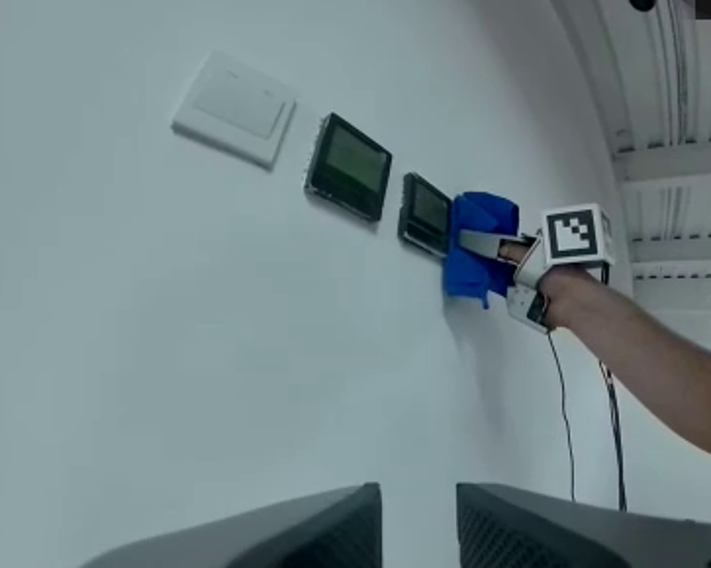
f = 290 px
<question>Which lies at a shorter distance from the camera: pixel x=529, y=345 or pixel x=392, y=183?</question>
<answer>Of pixel x=529, y=345 and pixel x=392, y=183, nearest the camera position is pixel x=392, y=183.</answer>
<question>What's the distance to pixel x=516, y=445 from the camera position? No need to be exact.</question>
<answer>Pixel x=516, y=445 has a depth from the camera of 43 cm.</answer>
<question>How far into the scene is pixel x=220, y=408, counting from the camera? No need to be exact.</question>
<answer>In this image, the depth of pixel x=220, y=408 is roughly 20 cm.</answer>
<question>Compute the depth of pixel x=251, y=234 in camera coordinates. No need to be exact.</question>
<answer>In this image, the depth of pixel x=251, y=234 is roughly 24 cm.</answer>
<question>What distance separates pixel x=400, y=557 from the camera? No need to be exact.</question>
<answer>Pixel x=400, y=557 has a depth from the camera of 26 cm.</answer>
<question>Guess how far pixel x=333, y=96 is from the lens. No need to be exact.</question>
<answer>The depth of pixel x=333, y=96 is 31 cm.</answer>
